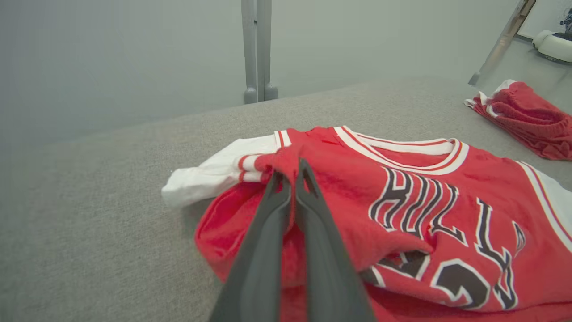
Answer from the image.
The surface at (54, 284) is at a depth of 5.2 in.
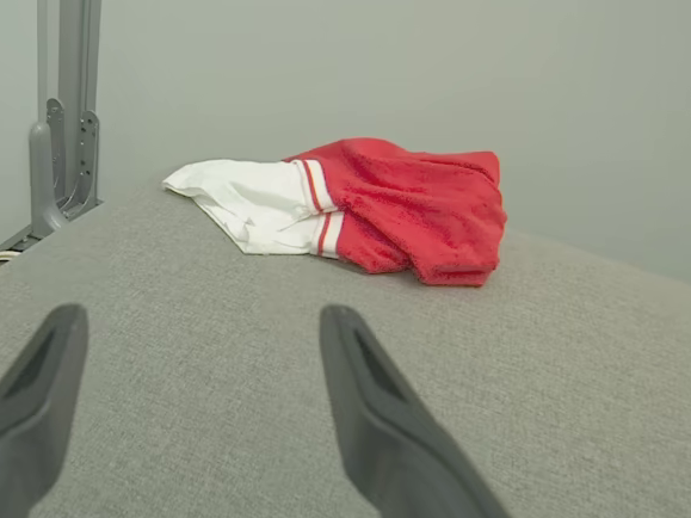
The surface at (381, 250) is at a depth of 15.8 in.
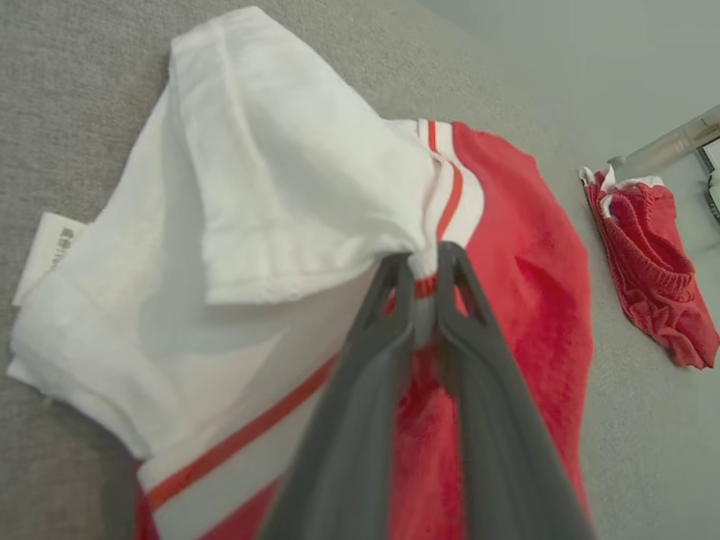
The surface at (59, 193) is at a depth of 5.1 in.
